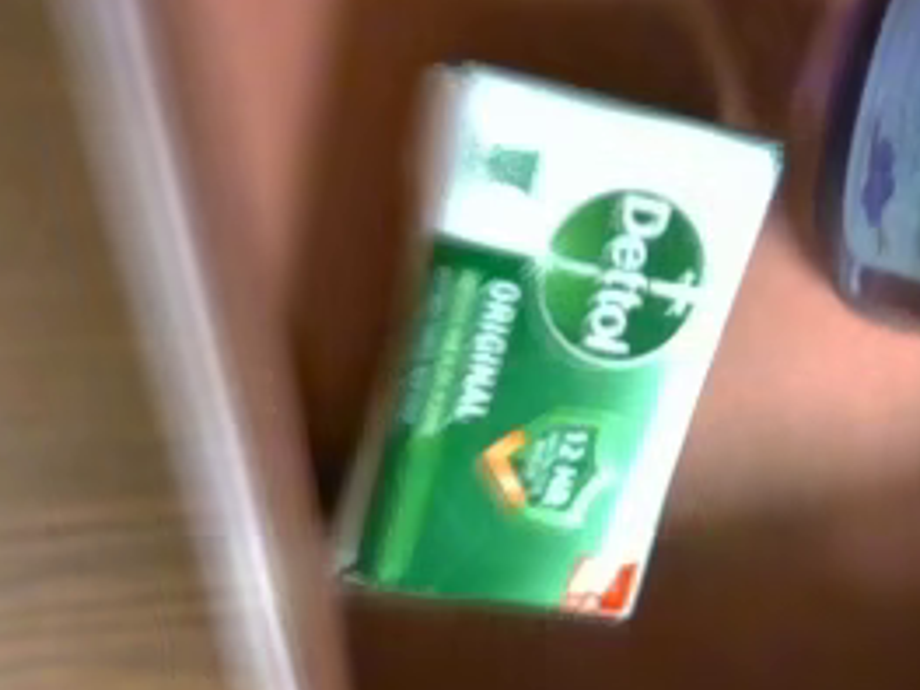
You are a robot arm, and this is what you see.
What's the z-distance of the green packet near (596, 208) from the camera? (Unit: millimeters) 174mm
In the real world, how wide is the green packet near (596, 208)? (Unit: millimeters) 49mm
Longest visible extent of the green packet near (596, 208)? (Unit: millimeters) 85mm
